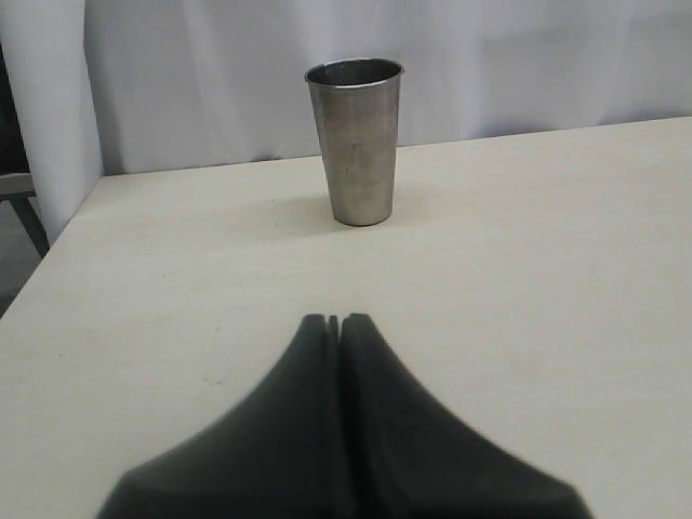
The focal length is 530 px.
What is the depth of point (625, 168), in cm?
57.8
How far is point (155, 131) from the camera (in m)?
0.648
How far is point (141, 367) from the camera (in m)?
0.378
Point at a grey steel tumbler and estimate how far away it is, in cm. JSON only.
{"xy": [354, 92], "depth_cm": 44.0}
